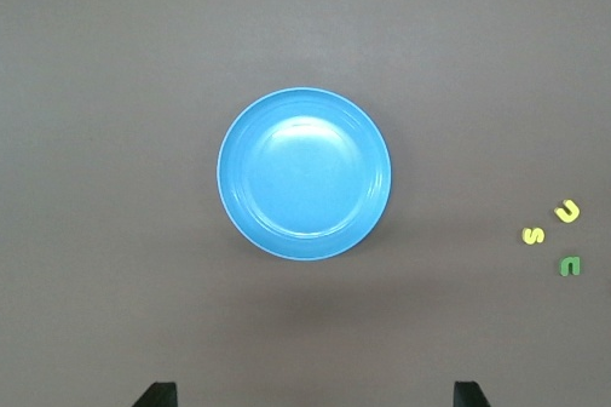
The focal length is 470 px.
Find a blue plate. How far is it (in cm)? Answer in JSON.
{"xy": [303, 156], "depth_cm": 55.1}
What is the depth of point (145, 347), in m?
0.596
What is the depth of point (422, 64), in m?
0.541
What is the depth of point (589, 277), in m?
0.587
